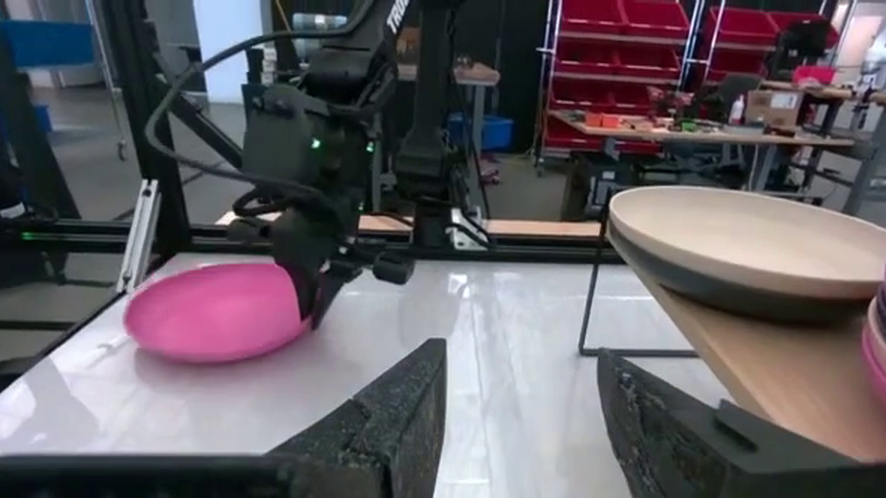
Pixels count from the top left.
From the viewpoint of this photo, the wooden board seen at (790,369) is 250 mm away.
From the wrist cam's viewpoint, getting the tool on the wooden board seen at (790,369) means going down.
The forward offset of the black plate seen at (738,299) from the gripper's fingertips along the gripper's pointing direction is 162 mm.
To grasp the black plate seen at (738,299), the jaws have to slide right.
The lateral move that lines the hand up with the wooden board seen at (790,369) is 157 mm to the right.
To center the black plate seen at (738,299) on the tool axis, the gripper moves 146 mm to the right and 58 mm down.
